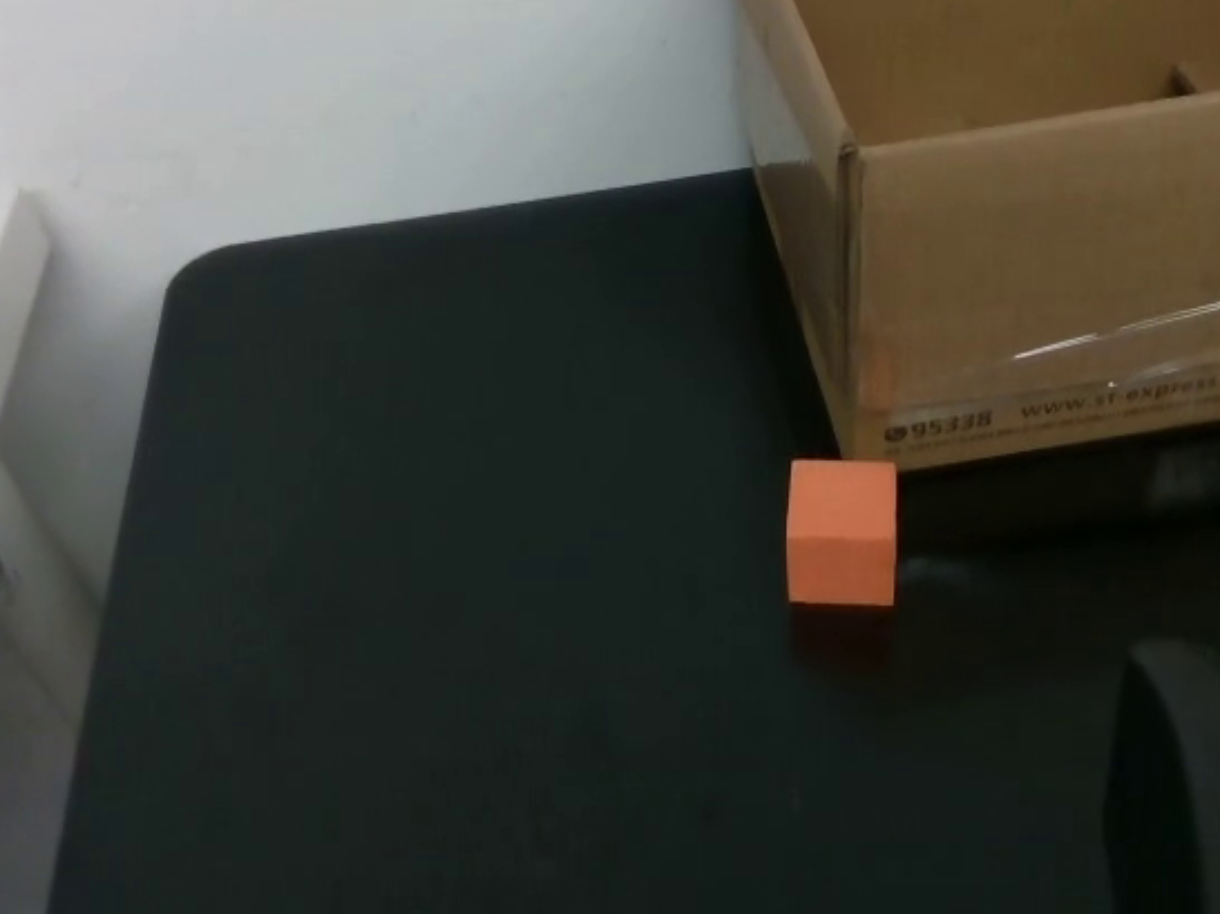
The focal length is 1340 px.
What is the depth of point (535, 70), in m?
0.629
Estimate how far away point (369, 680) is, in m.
0.470
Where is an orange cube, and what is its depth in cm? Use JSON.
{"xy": [843, 501], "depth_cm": 46.3}
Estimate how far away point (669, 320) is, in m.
0.597
